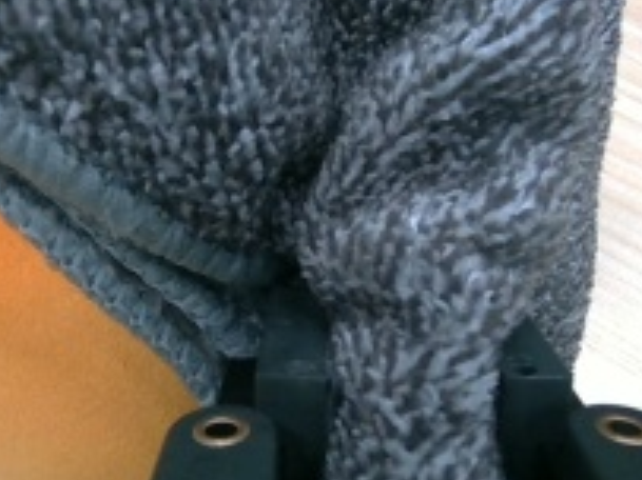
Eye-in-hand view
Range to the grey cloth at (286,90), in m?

0.079 m

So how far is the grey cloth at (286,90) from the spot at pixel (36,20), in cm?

2.7 cm

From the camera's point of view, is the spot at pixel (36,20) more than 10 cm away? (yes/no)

no

